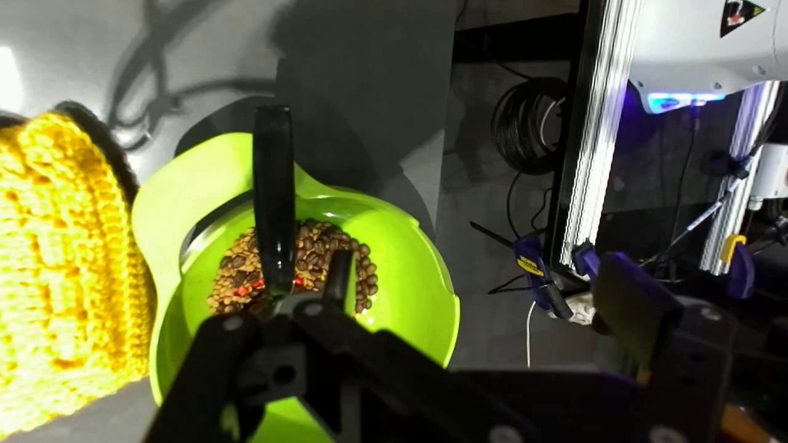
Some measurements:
The green dish at pixel (206,177) is the destination. Which way should the yellow knitted cloth at pixel (75,279) be pushed: left or right?
right

Which way must the handle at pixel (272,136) move to be centred horizontally in the photo, right or left?
right

If you start at the yellow knitted cloth at pixel (75,279) and move toward the green dish at pixel (206,177) in the picture, do you go down or up?
up

Is the handle less than 0.35in wide from edge to edge? (Y/N)
N

The direction from the handle to the yellow knitted cloth at pixel (75,279) in the image: down or up?
down

